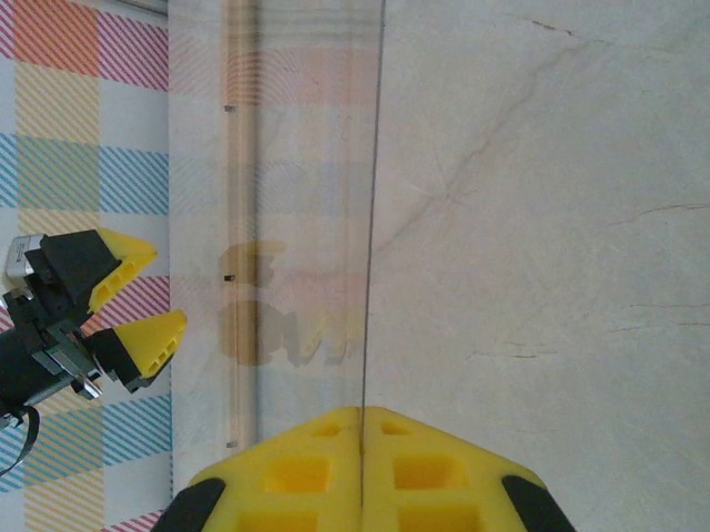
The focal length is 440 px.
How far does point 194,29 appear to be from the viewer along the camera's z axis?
0.464 metres

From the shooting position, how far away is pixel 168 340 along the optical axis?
15.24 inches

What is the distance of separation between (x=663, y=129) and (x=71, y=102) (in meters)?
0.641

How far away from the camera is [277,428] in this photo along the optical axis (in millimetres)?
319

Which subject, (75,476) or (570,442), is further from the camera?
(75,476)

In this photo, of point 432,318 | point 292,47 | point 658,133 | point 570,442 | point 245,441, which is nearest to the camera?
point 658,133

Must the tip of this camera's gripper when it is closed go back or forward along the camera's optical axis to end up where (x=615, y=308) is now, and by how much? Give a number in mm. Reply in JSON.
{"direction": "forward", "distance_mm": 38}

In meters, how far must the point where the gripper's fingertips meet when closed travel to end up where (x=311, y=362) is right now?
0.188

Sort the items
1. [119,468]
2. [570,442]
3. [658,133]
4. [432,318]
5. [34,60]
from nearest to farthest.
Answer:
[658,133] → [570,442] → [432,318] → [34,60] → [119,468]

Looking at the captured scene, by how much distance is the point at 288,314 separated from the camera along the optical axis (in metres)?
0.300

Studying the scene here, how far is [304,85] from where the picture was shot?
0.277 metres

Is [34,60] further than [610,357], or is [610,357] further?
[34,60]

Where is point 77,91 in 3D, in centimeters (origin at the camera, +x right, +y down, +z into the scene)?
(-34.9, -22.6, 55.3)

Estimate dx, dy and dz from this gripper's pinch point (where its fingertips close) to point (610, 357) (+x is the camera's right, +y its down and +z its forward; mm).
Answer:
(78, -8, 40)

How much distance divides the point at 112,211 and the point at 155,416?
11.83 inches

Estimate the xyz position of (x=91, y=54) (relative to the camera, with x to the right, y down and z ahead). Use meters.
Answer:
(-0.335, -0.276, 0.560)

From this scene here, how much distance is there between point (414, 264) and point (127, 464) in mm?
610

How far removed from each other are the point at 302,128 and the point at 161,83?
1.446 feet

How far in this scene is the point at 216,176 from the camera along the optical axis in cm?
41.3

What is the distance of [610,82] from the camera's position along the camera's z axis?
130 mm

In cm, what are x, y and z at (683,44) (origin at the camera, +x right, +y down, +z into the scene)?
(8.9, -6.0, 11.6)

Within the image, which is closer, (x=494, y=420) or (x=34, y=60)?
(x=494, y=420)

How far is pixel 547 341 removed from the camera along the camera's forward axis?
149 mm

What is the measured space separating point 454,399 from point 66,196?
0.569 metres

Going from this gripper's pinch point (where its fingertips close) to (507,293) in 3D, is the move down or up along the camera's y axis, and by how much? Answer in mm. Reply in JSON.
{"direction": "up", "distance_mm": 26}

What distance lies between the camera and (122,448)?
2.004ft

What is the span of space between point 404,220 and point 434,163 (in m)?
0.030
